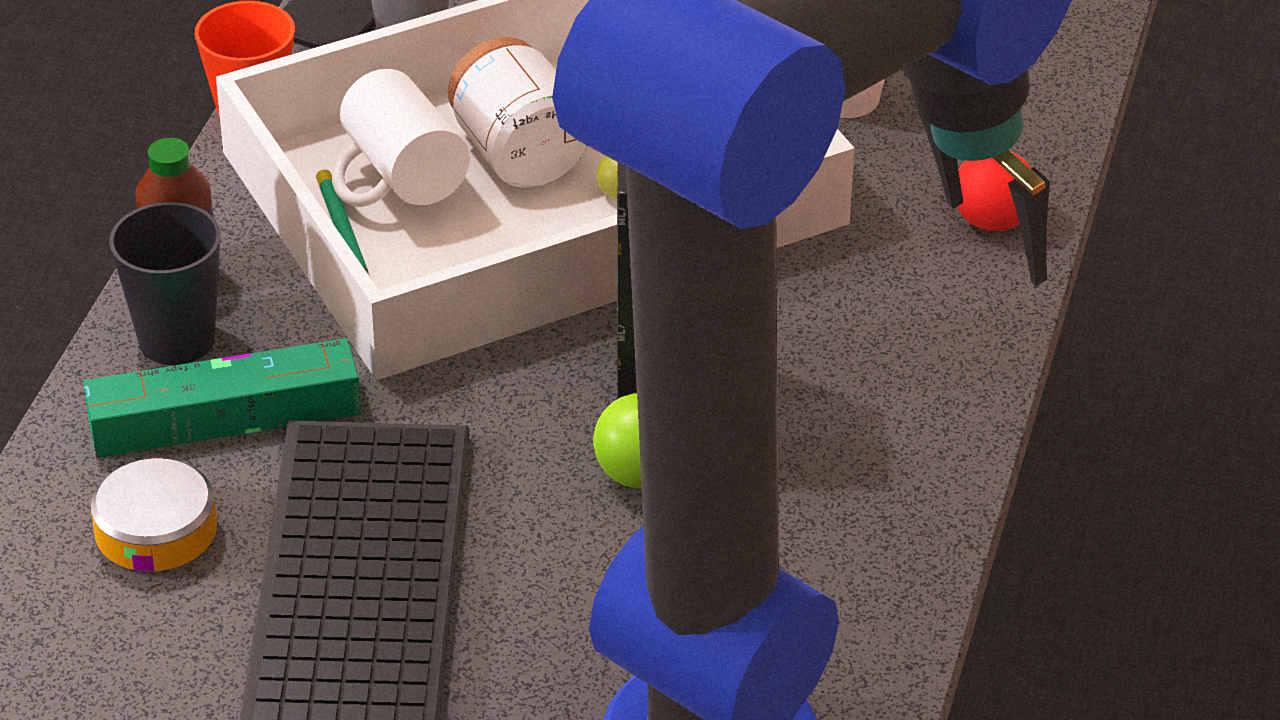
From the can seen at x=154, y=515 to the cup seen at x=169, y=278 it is nineteen centimetres.
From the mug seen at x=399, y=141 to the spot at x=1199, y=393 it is one hundred sixteen centimetres.
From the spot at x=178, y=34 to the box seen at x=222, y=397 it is one hundred fifty-two centimetres.
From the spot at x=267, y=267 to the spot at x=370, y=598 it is thirty-eight centimetres.
